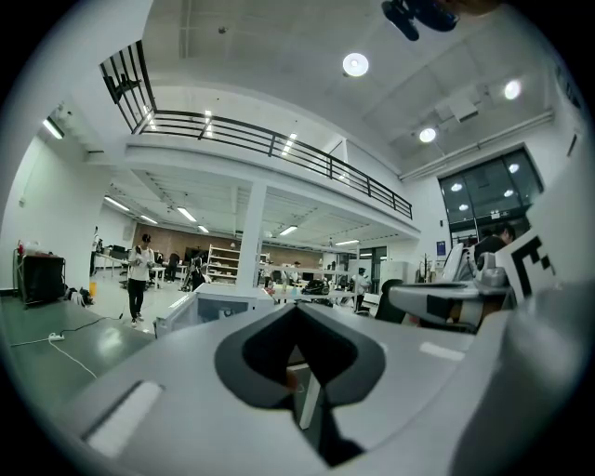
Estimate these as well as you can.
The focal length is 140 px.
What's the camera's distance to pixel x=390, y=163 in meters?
3.92 metres.
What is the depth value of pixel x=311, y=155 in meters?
2.53 metres.
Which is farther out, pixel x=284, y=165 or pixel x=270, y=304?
Pixel x=284, y=165.
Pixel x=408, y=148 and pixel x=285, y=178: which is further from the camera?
Pixel x=408, y=148.
